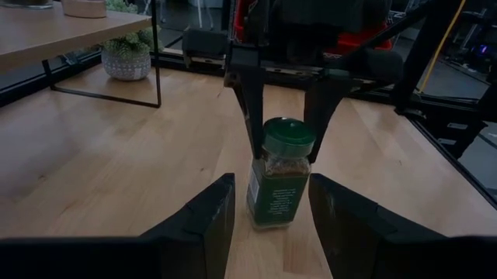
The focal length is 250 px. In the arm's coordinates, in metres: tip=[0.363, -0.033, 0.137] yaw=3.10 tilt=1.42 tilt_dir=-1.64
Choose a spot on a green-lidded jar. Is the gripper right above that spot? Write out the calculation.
Green-lidded jar: pixel (280, 173)
Going straight down, the gripper lands: below the image
Offset right in the image ~ 0.021 m
Offset up in the image ~ 0.074 m
Image right, in the arm's axes = (cos(yaw), sin(yaw)) = (cos(3.10), sin(3.10)) = (-0.999, 0.042)
Image up, in the arm's axes = (-sin(yaw), cos(yaw)) = (-0.042, -0.999)
Move = offset right * image right + offset up * image up = 0.021 * (-0.999, 0.042) + 0.074 * (-0.042, -0.999) = (-0.024, -0.073) m
Goal = tip + move = (0.363, -0.033) + (-0.024, -0.073) = (0.339, -0.106) m
Length of the move = sqrt((-0.024)**2 + (-0.073)**2) = 0.077 m
Lined up (within 0.02 m)? 0.077 >= 0.02, so no
